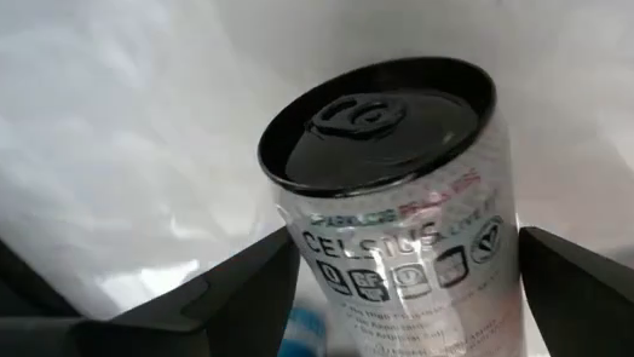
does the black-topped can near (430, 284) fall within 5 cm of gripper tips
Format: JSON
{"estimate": true}
